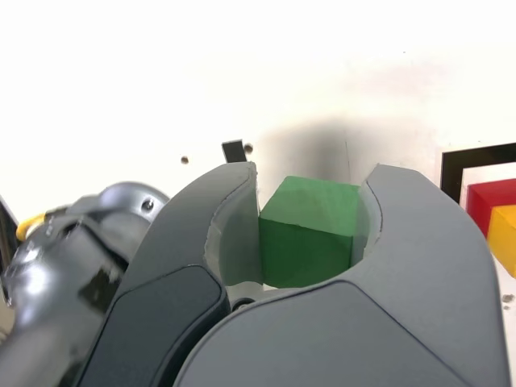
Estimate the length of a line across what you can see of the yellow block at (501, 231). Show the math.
True size ≈ 4.6 cm
Opposite edges: (501, 206), (501, 264)
Size in the image = 264 - 206 = 58 px
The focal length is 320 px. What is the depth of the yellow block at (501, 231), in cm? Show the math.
Depth = focal length × true size / size in the image = 320 × 4.6 / 58 = 25.4 cm
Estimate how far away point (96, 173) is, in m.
0.327
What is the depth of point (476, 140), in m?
0.262
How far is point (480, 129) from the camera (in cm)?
25.7
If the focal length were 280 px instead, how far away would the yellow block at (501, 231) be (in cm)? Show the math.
Depth = focal length × true size / size in the image = 280 × 4.6 / 58 = 22.2 cm
